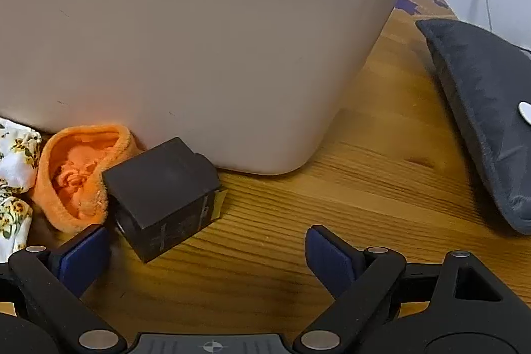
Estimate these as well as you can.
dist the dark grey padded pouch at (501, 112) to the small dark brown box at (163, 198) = 23.6 cm
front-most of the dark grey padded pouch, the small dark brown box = The small dark brown box
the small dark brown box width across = 4.9 cm
